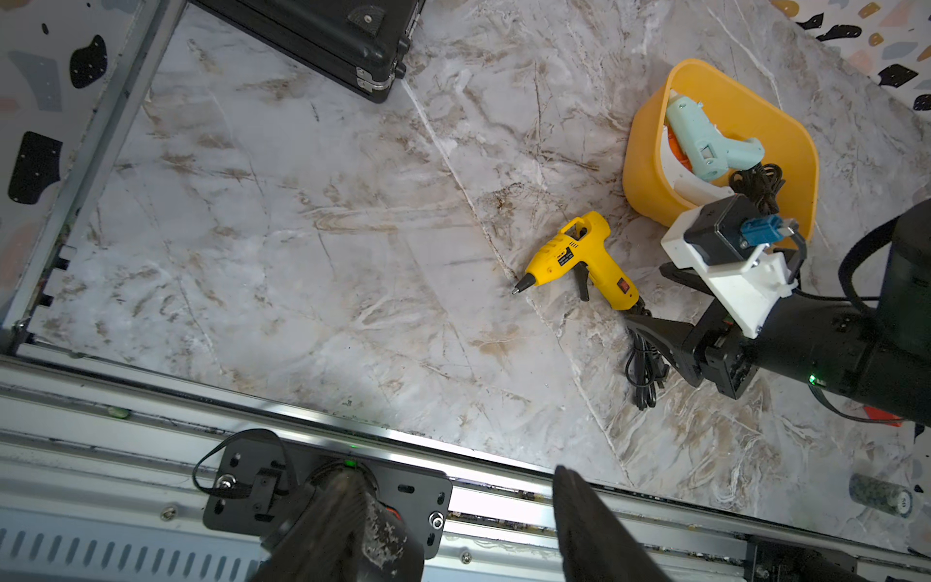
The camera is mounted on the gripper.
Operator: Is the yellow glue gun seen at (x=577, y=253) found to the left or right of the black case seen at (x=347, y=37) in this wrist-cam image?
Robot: right
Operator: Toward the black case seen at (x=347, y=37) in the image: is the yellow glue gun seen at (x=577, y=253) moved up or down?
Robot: up
